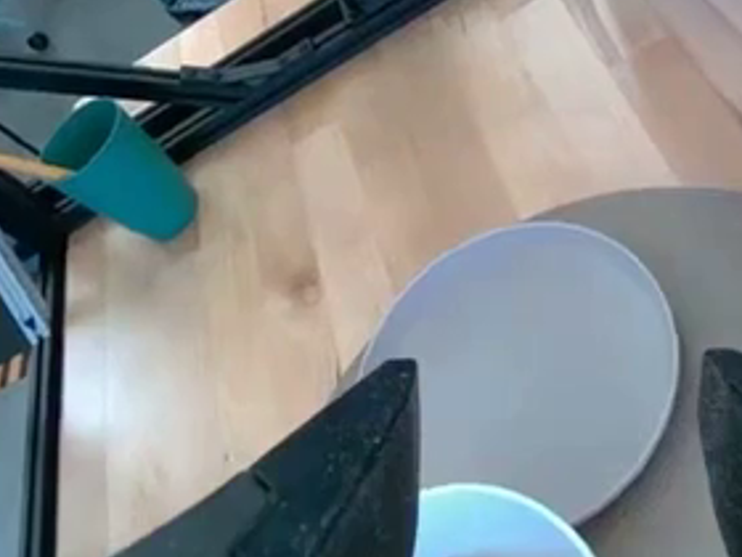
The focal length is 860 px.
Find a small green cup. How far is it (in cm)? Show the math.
Pixel: (125, 181)
Opposite edges: (66, 123), (176, 233)
Size in pixels = sqrt((176 - 66)^2 + (233 - 123)^2) = 156 px
Real size: about 11.4 cm
Distance from the camera = focal length * real size / size in pixels = 860 * 11.4 / 156 = 62.8 cm
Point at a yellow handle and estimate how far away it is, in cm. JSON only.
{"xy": [30, 168], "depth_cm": 59.1}
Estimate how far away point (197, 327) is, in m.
0.618
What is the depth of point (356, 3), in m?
0.685
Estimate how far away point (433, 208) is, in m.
0.575
